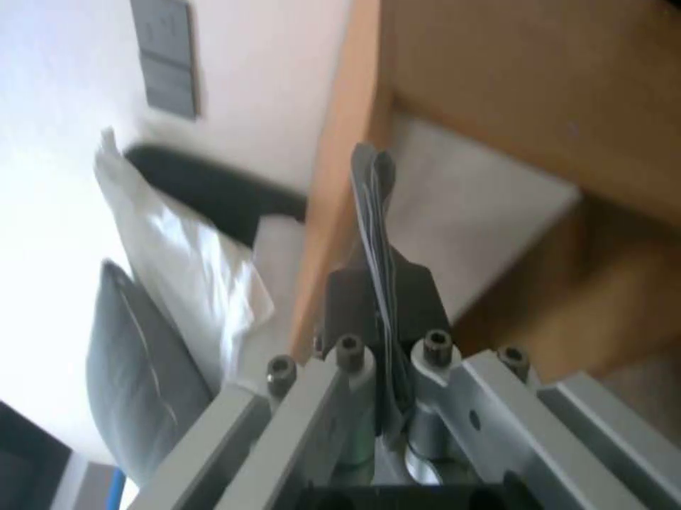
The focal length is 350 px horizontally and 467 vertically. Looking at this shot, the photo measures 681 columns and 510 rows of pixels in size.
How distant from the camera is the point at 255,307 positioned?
23.77 inches

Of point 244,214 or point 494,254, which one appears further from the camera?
point 244,214

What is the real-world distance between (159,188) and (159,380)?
11.78 inches

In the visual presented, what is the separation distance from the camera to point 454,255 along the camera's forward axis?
1.034ft

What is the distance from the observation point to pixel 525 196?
26.0cm

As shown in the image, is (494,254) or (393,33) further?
(494,254)

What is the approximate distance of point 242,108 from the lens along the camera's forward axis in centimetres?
63.3

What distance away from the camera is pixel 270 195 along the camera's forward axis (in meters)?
0.75

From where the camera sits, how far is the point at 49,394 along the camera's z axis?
1530mm

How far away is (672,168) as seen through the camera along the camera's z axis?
27.5cm

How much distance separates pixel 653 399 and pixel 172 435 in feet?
2.34

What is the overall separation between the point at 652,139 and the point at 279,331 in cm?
52.4

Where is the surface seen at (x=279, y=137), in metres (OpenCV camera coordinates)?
(-0.117, -0.172, 0.667)

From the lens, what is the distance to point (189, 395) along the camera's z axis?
0.65 meters

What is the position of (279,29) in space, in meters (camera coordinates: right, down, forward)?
(-0.095, -0.265, 0.534)

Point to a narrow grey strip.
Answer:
(377,234)

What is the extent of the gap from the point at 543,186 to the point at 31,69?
82.1 centimetres

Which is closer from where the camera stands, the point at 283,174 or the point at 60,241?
the point at 283,174
